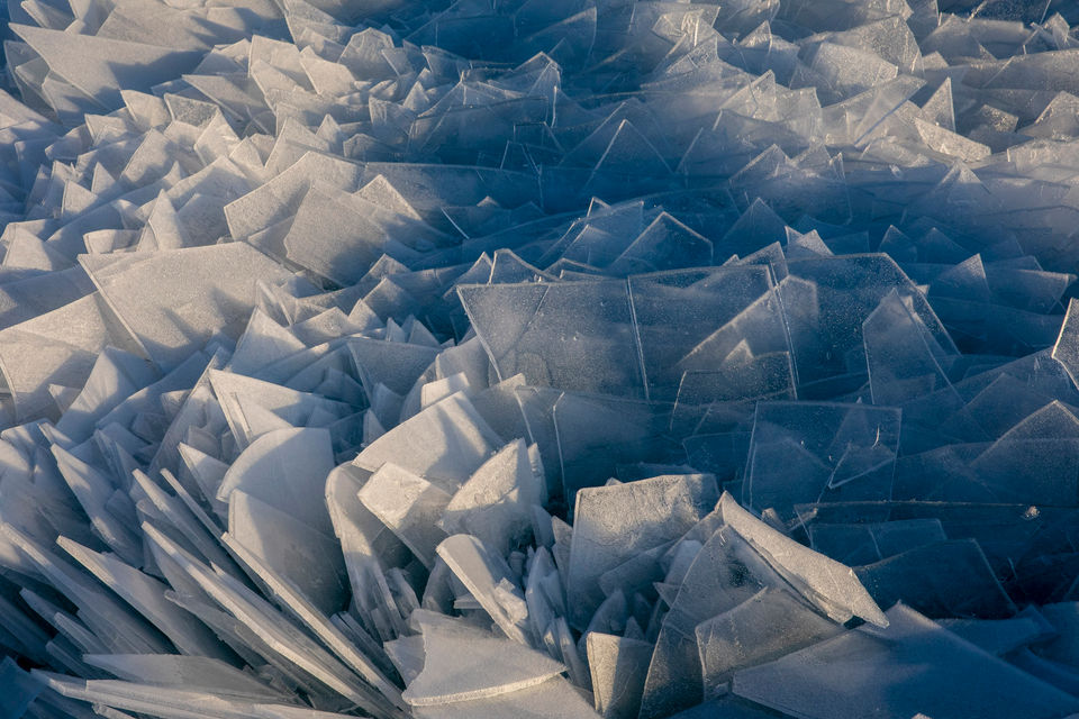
[request] Let me know how far beyond the shattered ice debris at (x=473, y=666) the angular ice fragment at (x=181, y=294) sits along the viewing direction.
A: 88 centimeters
B: 177 centimeters
C: 44 centimeters
D: 22 centimeters
[reply] A: 88 centimeters
[request] Let me know how far beyond the point at (x=735, y=582) the point at (x=669, y=311) sits along the viewing direction.
A: 94 centimeters
B: 26 centimeters
C: 181 centimeters
D: 49 centimeters
[reply] D: 49 centimeters
[request] Please report the distance between the lens and the point at (x=697, y=205).
A: 158 centimeters
B: 302 centimeters
C: 578 centimeters
[reply] B: 302 centimeters
[request] Tell me the distance from the viewpoint to the point at (x=150, y=263).
A: 126 centimeters
B: 287 centimeters
C: 83 centimeters
D: 190 centimeters
[reply] B: 287 centimeters
[request] How far are the shattered ice debris at (x=473, y=666) and the angular ice fragment at (x=181, y=294) from each other?
A: 279 centimeters
B: 133 centimeters
[reply] B: 133 centimeters
